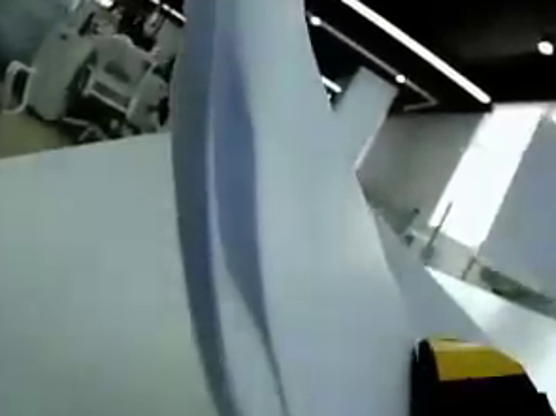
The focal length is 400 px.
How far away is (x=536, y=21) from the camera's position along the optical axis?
8.044 ft

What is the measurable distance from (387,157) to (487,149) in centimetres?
252.0

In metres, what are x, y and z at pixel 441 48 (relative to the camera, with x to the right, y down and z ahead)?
(1.782, -1.803, 3.916)

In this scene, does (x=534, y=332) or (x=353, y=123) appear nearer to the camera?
(x=534, y=332)

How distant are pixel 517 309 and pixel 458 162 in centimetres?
378.2

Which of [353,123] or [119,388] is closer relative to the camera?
[119,388]

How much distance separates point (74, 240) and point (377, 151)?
7.04m

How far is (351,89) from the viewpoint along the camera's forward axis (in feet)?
19.00

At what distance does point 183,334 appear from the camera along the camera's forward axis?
8.46 inches

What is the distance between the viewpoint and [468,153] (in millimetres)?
4436

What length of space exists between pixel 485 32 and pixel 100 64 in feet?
11.62

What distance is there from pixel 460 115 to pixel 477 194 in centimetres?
158.7

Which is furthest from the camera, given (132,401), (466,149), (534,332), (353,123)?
(353,123)

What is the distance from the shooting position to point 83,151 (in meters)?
0.42

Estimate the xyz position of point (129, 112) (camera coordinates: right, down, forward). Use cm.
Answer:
(-134.4, -75.8, 324.1)

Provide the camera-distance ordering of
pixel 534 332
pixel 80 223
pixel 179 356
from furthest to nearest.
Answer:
pixel 534 332, pixel 80 223, pixel 179 356

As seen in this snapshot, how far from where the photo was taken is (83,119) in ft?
10.72

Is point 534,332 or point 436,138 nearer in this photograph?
point 534,332

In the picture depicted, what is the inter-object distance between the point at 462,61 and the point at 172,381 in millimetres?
4606

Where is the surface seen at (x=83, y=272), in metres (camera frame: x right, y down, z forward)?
(-0.117, 0.040, 0.213)

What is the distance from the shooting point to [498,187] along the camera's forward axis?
11.914ft

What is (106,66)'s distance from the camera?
119.57 inches

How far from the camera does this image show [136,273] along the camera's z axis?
0.25 metres
